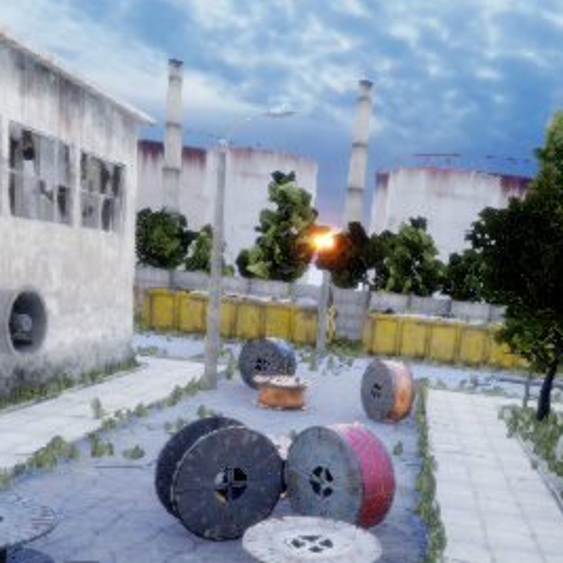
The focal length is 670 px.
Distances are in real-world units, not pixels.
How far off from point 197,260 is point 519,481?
47913 mm

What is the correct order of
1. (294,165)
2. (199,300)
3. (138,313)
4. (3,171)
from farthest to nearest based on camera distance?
(294,165) > (138,313) > (199,300) > (3,171)

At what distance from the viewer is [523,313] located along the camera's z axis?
1362 cm

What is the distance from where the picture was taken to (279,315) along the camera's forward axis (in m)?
42.8

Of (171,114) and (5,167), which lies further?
(171,114)

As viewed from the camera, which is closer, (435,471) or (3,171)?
(435,471)

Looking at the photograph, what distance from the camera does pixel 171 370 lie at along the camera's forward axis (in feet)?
97.8

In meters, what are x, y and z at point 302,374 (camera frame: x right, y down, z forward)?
(1.06, 4.47, 31.77)

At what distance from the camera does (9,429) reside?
18170 mm

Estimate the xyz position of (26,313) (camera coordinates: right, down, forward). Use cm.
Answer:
(-764, 118, 2201)

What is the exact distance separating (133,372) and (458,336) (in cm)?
2075

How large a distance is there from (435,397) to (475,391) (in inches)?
118

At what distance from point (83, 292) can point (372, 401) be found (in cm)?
1103

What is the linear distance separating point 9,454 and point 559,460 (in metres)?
14.9

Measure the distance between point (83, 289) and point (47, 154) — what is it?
733cm

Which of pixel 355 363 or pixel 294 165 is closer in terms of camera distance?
pixel 355 363

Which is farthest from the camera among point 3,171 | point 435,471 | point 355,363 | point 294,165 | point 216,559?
point 294,165

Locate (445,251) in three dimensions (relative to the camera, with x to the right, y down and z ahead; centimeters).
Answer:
(1877, -302, 7671)

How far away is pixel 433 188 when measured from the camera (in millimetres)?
77115

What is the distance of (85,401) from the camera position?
873 inches

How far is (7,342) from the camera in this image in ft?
66.0

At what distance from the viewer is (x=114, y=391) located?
24.2 metres

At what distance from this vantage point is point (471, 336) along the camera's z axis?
133 feet
